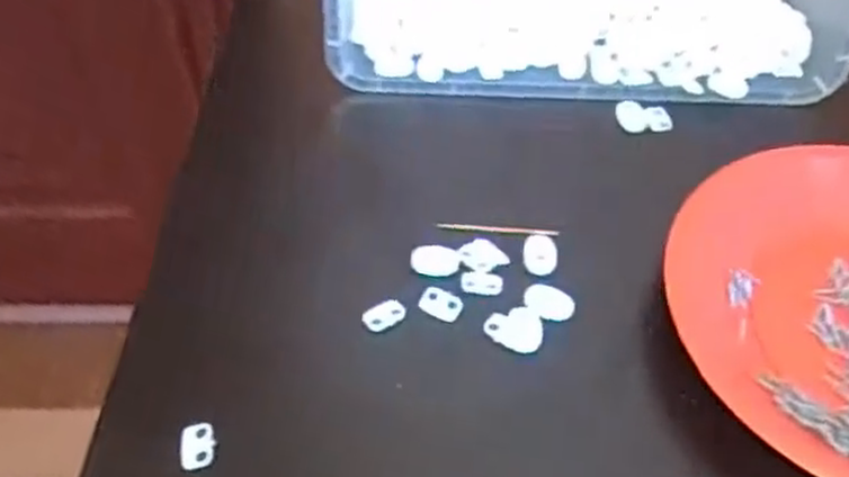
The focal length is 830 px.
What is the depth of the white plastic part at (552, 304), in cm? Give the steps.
Opposite edges: (524, 291), (572, 314)
Real size ≈ 2.5 cm
Size in pixels = √((572 − 524)² + (314 − 291)²) = 53 px
Distance from the camera = focal length × real size ÷ size in pixels = 830 × 2.5 ÷ 53 = 39.2 cm
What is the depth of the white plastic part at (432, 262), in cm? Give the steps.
Opposite edges: (410, 260), (460, 260)
Real size ≈ 2.5 cm
Size in pixels = 460 − 410 = 50 px
Distance from the camera = focal length × real size ÷ size in pixels = 830 × 2.5 ÷ 50 = 41.5 cm
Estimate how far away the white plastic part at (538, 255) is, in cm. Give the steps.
Opposite edges: (540, 234), (540, 276)
Real size ≈ 2.0 cm
Size in pixels = 276 − 234 = 42 px
Distance from the camera = focal length × real size ÷ size in pixels = 830 × 2.0 ÷ 42 = 39.5 cm
